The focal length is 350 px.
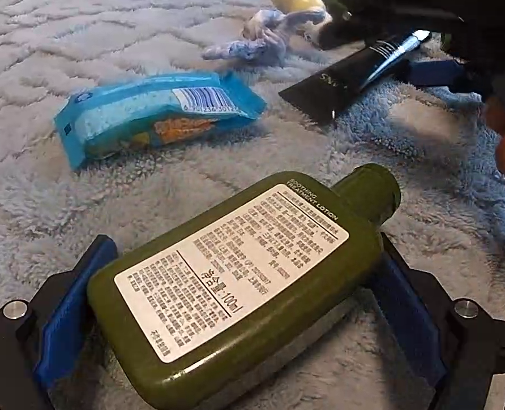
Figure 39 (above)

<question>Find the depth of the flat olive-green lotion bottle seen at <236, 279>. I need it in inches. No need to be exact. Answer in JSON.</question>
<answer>{"estimate_in": 3}</answer>
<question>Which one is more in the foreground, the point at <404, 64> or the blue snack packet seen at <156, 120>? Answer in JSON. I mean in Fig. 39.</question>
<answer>{"estimate": "blue snack packet seen at <156, 120>"}</answer>
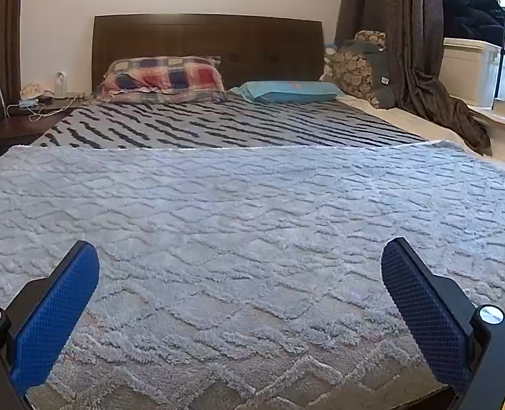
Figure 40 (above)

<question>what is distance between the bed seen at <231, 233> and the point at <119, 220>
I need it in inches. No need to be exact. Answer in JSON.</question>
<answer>{"estimate_in": 8}</answer>
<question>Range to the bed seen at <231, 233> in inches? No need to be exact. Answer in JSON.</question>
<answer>{"estimate_in": 22}</answer>
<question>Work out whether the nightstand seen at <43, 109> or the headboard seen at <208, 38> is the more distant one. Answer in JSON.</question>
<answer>{"estimate": "headboard"}</answer>
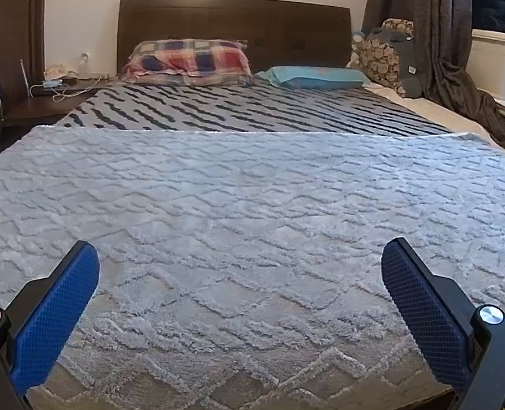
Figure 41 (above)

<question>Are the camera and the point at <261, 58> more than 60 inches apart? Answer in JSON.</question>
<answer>{"estimate": true}</answer>
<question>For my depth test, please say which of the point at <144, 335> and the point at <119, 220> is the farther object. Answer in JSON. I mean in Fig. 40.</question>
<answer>{"estimate": "point at <119, 220>"}</answer>
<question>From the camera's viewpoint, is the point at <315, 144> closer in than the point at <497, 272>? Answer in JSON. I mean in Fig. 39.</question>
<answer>{"estimate": false}</answer>
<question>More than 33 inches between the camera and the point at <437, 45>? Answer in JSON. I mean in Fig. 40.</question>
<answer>{"estimate": true}</answer>
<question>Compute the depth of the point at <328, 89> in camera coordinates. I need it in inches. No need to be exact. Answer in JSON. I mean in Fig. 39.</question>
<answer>{"estimate_in": 7}</answer>
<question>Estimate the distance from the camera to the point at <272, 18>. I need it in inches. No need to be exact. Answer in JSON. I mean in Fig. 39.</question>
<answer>{"estimate_in": 8}</answer>
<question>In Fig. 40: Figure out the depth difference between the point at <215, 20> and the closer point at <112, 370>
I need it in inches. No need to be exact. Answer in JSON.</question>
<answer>{"estimate_in": 62}</answer>
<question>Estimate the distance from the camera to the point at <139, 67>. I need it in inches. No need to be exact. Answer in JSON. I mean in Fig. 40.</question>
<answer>{"estimate_in": 64}</answer>
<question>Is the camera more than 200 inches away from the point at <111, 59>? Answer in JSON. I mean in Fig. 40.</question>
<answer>{"estimate": false}</answer>
